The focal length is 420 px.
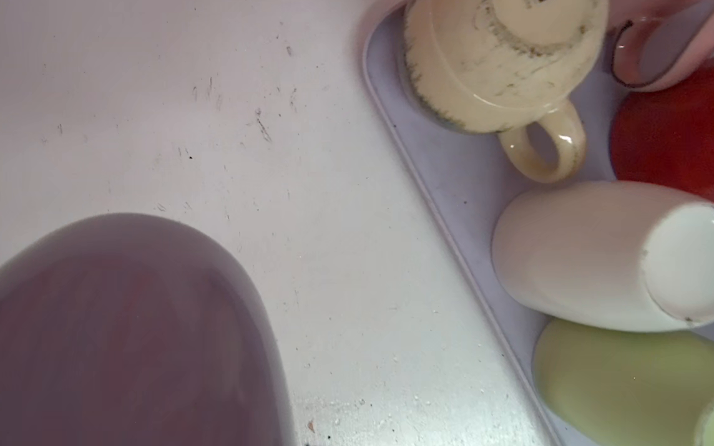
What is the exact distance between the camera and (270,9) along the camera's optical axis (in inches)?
11.13

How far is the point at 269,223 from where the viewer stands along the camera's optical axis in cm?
28.4

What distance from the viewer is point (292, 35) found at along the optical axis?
286mm

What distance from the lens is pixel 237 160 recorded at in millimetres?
280

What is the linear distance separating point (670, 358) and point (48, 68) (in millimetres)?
400

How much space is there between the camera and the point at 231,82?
0.913 feet

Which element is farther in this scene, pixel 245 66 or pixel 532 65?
pixel 245 66

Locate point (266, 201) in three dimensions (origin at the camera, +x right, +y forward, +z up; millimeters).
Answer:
(-65, 284, 14)

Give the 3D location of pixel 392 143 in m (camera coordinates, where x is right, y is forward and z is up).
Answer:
(0.021, 0.299, 0.051)

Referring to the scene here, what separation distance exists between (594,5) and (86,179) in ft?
0.991

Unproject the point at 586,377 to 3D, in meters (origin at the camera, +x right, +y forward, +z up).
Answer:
(0.131, 0.270, -0.085)

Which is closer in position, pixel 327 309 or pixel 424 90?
pixel 424 90

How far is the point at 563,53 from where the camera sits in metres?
0.220

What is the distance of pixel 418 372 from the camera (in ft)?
1.002

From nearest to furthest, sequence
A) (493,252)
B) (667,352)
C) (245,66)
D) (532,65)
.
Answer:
(532,65)
(667,352)
(245,66)
(493,252)

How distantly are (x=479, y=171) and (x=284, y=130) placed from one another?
5.36 inches

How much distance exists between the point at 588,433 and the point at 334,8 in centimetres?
30.2

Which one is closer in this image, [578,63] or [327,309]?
[578,63]

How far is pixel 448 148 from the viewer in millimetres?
303

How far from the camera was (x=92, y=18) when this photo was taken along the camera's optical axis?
0.855 ft

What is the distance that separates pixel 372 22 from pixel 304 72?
0.182 ft

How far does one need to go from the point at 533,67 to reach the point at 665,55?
126mm

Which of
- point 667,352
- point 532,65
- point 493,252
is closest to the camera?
point 532,65
